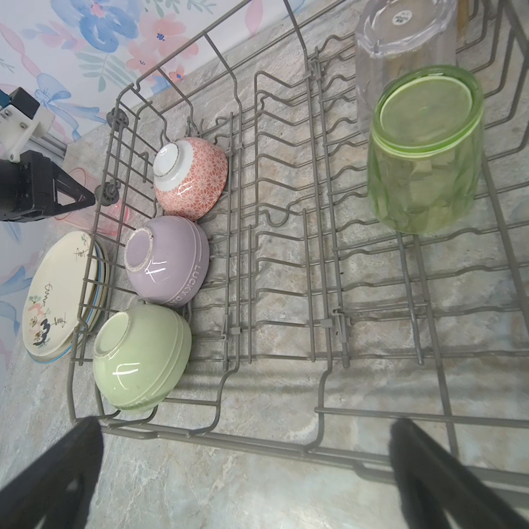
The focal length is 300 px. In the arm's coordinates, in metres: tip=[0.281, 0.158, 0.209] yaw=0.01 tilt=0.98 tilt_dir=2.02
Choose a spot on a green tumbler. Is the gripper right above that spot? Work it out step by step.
Green tumbler: pixel (426, 142)
Where the gripper would land: (366, 406)
Error right in the image ≈ 0.077 m
Error up in the image ≈ 0.145 m
Image right, in the arm's axes = (cos(yaw), sin(yaw)) = (cos(0.01), sin(0.01)) = (1.000, 0.010)
Image up, in the arm's axes = (-sin(yaw), cos(yaw)) = (-0.010, 1.000)
Move = error right × image right + error up × image up = 0.077 × (1.000, 0.010) + 0.145 × (-0.010, 1.000) = (0.076, 0.146) m
Target = tip + move = (0.281, 0.158) + (0.076, 0.146) = (0.357, 0.304) m
Length of the move = √(0.076² + 0.146²) = 0.165 m
Lined up (within 0.02 m)? 0.165 ≥ 0.02, so no
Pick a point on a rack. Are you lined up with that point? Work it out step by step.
Rack: pixel (485, 329)
Where the gripper would land: (366, 406)
Error right in the image ≈ 0.093 m
Error up in the image ≈ 0.051 m
Image right, in the arm's axes = (cos(yaw), sin(yaw)) = (cos(0.01), sin(0.01)) = (1.000, 0.010)
Image up, in the arm's axes = (-sin(yaw), cos(yaw)) = (-0.010, 1.000)
Move = error right × image right + error up × image up = 0.093 × (1.000, 0.010) + 0.051 × (-0.010, 1.000) = (0.092, 0.052) m
Target = tip + move = (0.281, 0.158) + (0.092, 0.052) = (0.373, 0.210) m
Length of the move = √(0.092² + 0.052²) = 0.106 m
Lined up (within 0.02 m)? 0.106 ≥ 0.02, so no
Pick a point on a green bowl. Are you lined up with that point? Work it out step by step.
Green bowl: pixel (143, 340)
Where the gripper would land: (366, 406)
Error right in the image ≈ -0.192 m
Error up in the image ≈ 0.059 m
Image right, in the arm's axes = (cos(yaw), sin(yaw)) = (cos(0.01), sin(0.01)) = (1.000, 0.010)
Image up, in the arm's axes = (-sin(yaw), cos(yaw)) = (-0.010, 1.000)
Move = error right × image right + error up × image up = -0.192 × (1.000, 0.010) + 0.059 × (-0.010, 1.000) = (-0.193, 0.057) m
Target = tip + move = (0.281, 0.158) + (-0.193, 0.057) = (0.088, 0.215) m
Length of the move = √((-0.193)² + 0.057²) = 0.201 m
Lined up (within 0.02 m)? 0.201 ≥ 0.02, so no
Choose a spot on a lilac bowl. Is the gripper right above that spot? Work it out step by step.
Lilac bowl: pixel (167, 248)
Where the gripper would land: (366, 406)
Error right in the image ≈ -0.179 m
Error up in the image ≈ 0.155 m
Image right, in the arm's axes = (cos(yaw), sin(yaw)) = (cos(0.01), sin(0.01)) = (1.000, 0.010)
Image up, in the arm's axes = (-sin(yaw), cos(yaw)) = (-0.010, 1.000)
Move = error right × image right + error up × image up = -0.179 × (1.000, 0.010) + 0.155 × (-0.010, 1.000) = (-0.181, 0.153) m
Target = tip + move = (0.281, 0.158) + (-0.181, 0.153) = (0.100, 0.311) m
Length of the move = √((-0.181)² + 0.153²) = 0.237 m
Lined up (within 0.02 m)? 0.237 ≥ 0.02, so no
